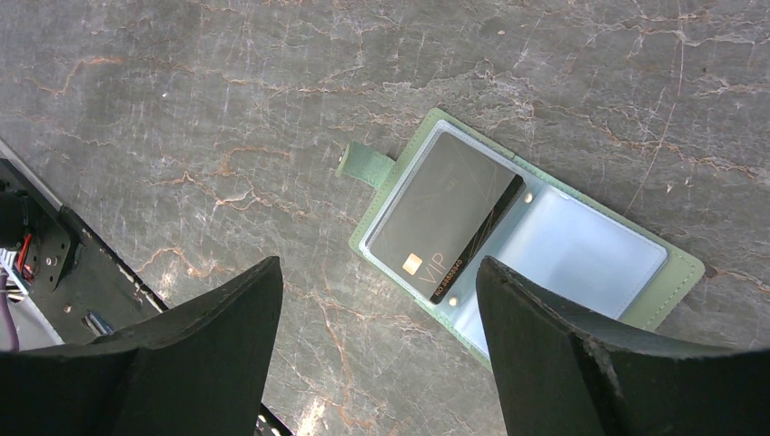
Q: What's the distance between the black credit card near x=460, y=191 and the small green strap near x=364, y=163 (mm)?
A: 62 millimetres.
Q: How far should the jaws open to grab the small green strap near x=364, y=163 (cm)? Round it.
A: 2 centimetres.
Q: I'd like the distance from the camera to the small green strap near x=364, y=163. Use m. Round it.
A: 0.24 metres.
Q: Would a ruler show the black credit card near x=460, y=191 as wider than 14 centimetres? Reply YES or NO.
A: NO.
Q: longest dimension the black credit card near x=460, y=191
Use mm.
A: 85 millimetres.
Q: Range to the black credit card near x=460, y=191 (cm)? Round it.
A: 22 centimetres.
